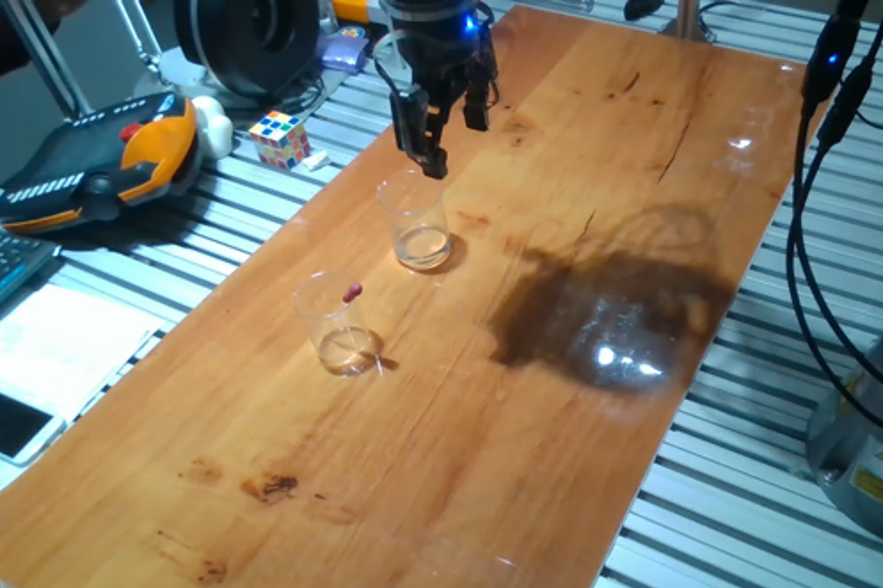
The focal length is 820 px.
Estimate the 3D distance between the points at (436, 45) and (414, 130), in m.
0.077
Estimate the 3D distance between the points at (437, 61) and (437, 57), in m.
0.003
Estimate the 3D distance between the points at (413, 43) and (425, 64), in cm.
2.1
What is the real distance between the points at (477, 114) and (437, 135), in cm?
9.3
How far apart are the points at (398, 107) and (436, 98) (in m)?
0.040
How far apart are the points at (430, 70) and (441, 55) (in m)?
0.018
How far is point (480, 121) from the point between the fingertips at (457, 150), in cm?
4.4
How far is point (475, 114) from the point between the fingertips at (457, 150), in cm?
4.6
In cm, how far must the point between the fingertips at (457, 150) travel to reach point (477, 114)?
4.6
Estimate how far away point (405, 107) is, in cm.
72.9
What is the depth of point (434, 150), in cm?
77.6
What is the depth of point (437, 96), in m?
0.755
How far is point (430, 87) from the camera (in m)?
0.742
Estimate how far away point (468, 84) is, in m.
0.797
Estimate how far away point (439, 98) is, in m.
0.759
